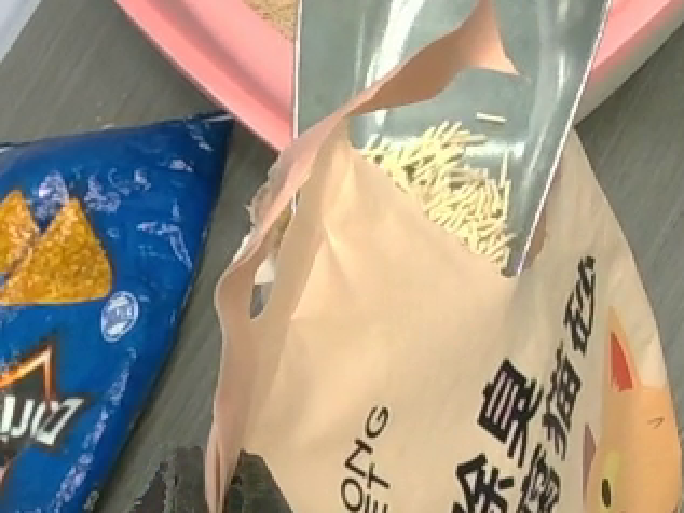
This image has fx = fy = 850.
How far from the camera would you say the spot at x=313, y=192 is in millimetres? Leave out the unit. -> 173
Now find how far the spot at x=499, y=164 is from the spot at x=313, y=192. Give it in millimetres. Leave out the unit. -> 65
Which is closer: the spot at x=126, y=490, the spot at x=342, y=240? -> spot at x=342, y=240
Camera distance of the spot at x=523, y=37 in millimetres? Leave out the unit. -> 230
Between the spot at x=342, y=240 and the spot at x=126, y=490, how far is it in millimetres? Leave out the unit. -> 333
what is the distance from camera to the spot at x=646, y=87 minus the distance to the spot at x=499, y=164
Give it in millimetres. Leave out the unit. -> 243
